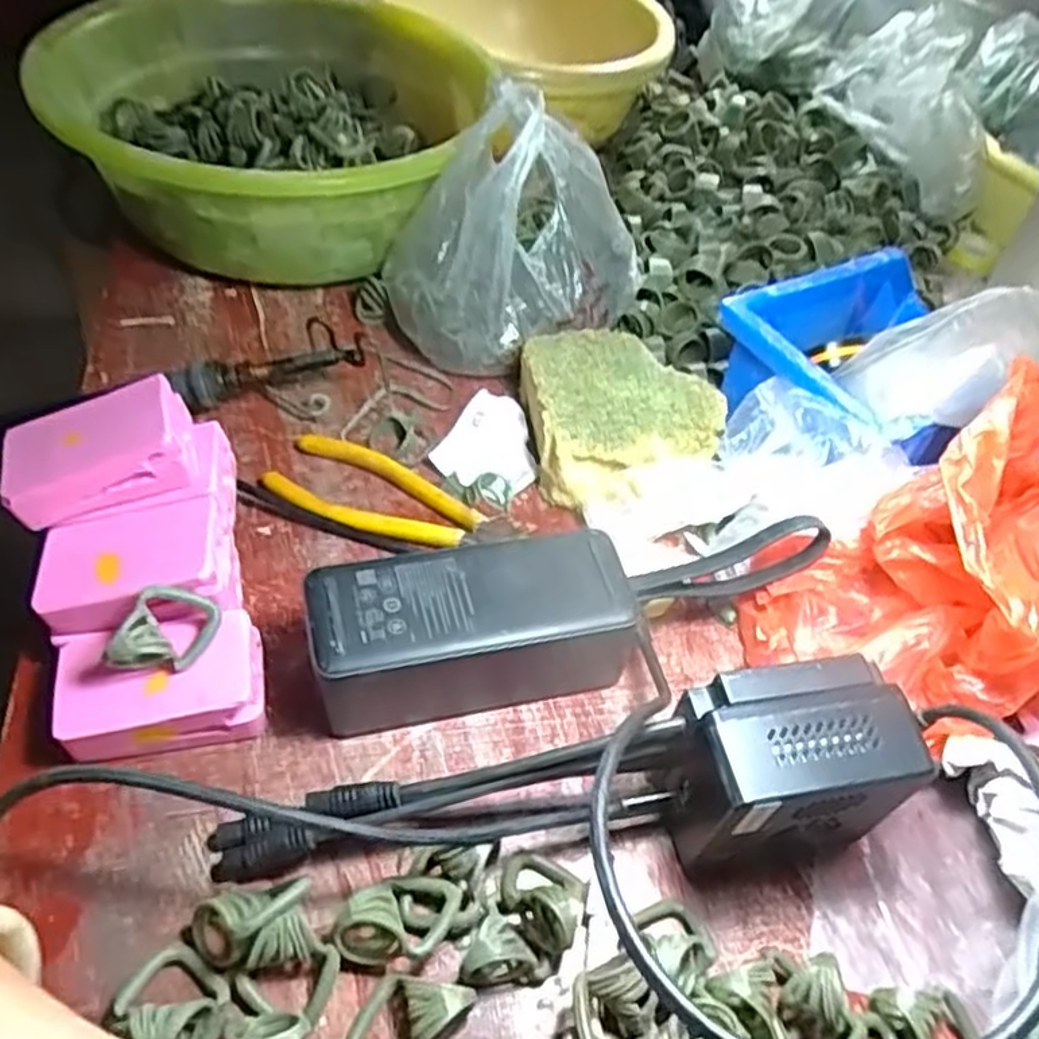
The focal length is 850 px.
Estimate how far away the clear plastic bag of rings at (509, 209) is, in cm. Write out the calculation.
Endpoints: (588, 144), (440, 370)
True span ≈ 15.0 cm
Span in pixels = √((588 − 440)² + (370 − 144)²) = 270 px
Depth = focal length × true span ÷ span in pixels = 850 × 15.0 ÷ 270 = 47.2 cm
